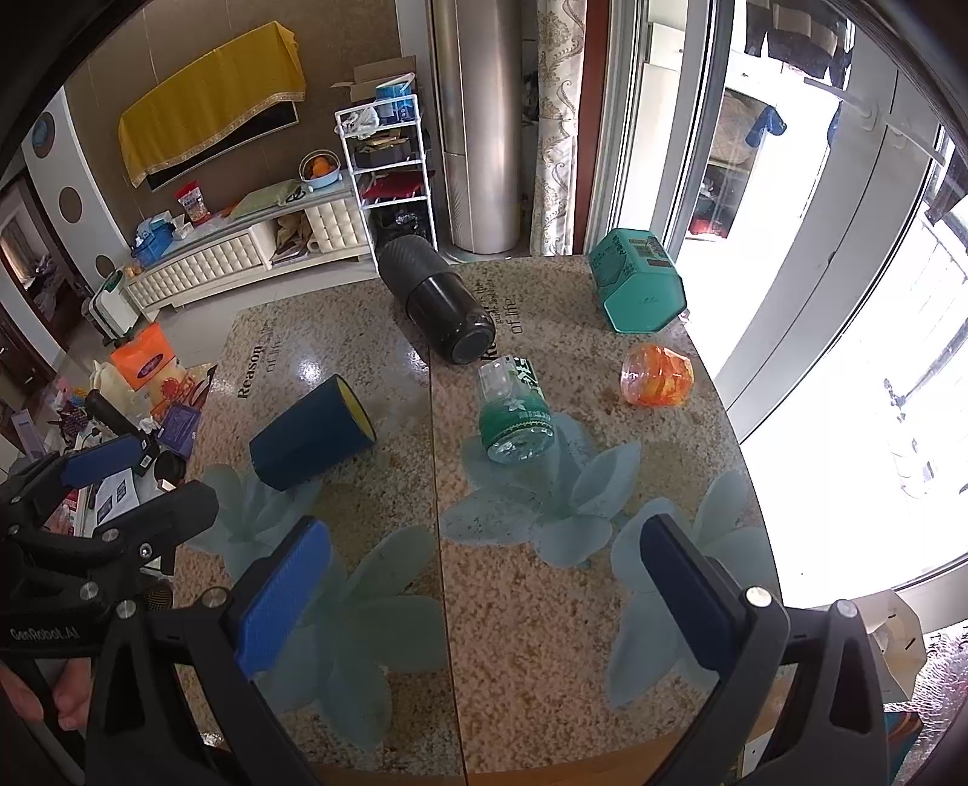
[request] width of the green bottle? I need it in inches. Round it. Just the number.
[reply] 2
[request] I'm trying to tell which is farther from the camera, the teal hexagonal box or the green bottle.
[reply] teal hexagonal box
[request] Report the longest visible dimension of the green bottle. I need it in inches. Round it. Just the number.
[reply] 4
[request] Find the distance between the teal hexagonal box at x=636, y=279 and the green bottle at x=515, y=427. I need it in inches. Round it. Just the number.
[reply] 8
